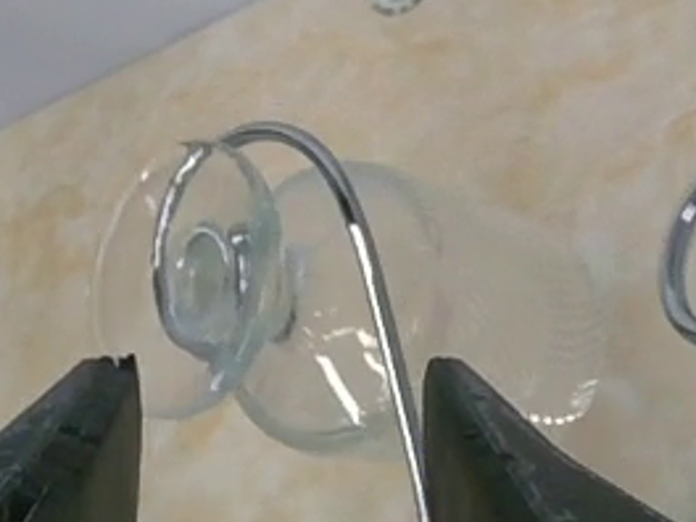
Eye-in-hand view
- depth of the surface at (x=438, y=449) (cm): 13.1
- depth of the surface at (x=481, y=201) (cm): 58.9
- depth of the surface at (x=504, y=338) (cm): 56.5
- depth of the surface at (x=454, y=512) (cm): 11.9
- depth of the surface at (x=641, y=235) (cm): 53.7
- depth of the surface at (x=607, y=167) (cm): 55.3
